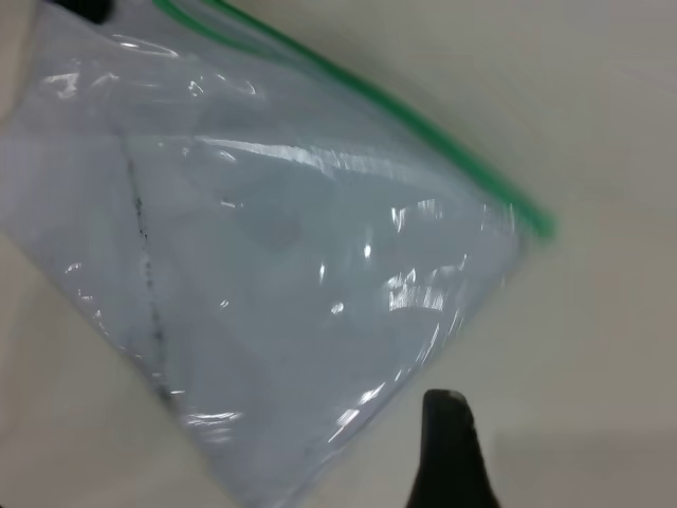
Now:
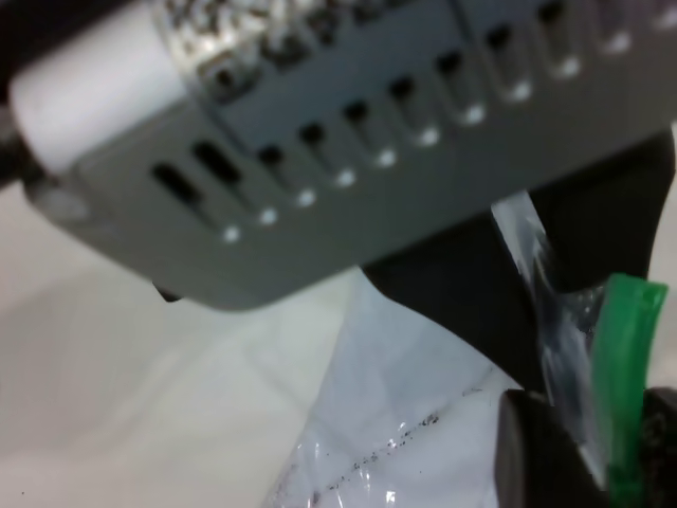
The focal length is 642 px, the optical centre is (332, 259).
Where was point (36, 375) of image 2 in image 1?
out of view
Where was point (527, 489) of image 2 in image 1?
on the gripper
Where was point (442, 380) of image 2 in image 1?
[217, 178]
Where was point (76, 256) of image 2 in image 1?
out of view
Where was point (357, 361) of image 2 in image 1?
[151, 186]
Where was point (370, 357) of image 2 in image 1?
[161, 180]
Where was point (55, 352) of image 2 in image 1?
out of view
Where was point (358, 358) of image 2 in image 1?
[151, 184]
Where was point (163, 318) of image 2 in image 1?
out of view
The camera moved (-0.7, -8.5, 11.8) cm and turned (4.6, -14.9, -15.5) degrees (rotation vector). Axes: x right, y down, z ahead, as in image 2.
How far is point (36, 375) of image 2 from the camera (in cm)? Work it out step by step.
In image 1: out of view, so can't triangulate
Estimated depth ≈ 42.8 cm
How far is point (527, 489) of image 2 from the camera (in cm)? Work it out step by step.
In image 1: it moves with the camera, so can't triangulate
Estimated depth ≈ 9.1 cm
